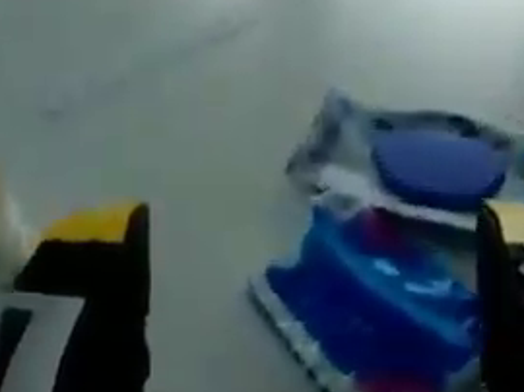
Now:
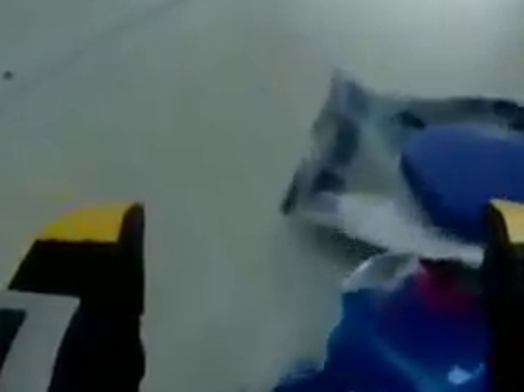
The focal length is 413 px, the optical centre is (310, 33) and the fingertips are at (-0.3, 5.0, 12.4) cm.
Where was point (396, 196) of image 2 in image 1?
[366, 171]
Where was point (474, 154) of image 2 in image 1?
[429, 150]
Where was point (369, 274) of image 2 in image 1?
[331, 200]
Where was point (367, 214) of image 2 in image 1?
[341, 177]
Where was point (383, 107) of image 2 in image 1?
[363, 115]
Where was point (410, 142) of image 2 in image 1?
[380, 139]
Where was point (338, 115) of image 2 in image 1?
[328, 117]
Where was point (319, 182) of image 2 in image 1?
[311, 156]
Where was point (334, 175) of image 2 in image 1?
[322, 153]
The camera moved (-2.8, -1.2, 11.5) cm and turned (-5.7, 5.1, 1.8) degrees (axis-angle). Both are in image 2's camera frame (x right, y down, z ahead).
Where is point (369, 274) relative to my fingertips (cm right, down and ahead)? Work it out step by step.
Match in image 1: (331, 200)
Lens distortion: too large to triangulate
Estimated depth ≈ 14.5 cm
Right of the camera ≈ 2.4 cm
Down from the camera ≈ 9.7 cm
From the fingertips = (right, down, depth) - fingertips = (2.4, 9.7, 14.5) - (-0.3, 5.0, 12.4) = (2.7, 4.7, 2.1) cm
Is that point where the fingertips would close? no
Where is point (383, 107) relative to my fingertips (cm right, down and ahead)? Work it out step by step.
Match in image 1: (363, 115)
Lens distortion: small
Without the rotation = (363, 115) rotated by (5.7, -5.1, -1.8) degrees = (327, 71)
Shift in x = 327 - 383 = -56 px
Pixels from centre = 327 - 310 = 17 px
Depth = (focal length * move right - pixels from centre * move ahead) / shift = (413 * (-2.8) - 17 * 11.5) / (-56) = (-1156.4 - 195.5) / (-56) = -1351.9 / (-56) = 24.1 cm
Right of the camera = (x - centre x) * depth / focal length = (383 - 310) * 24.1 / 413 = 4.3 cm
Down from the camera = (y - centre y) * depth / focal length = (107 - 33) * 24.1 / 413 = 4.3 cm
From the fingertips = (right, down, depth) - fingertips = (4.3, 4.3, 24.1) - (-0.3, 5.0, 12.4) = (4.6, -0.7, 11.7) cm
Is that point where the fingertips would close? no
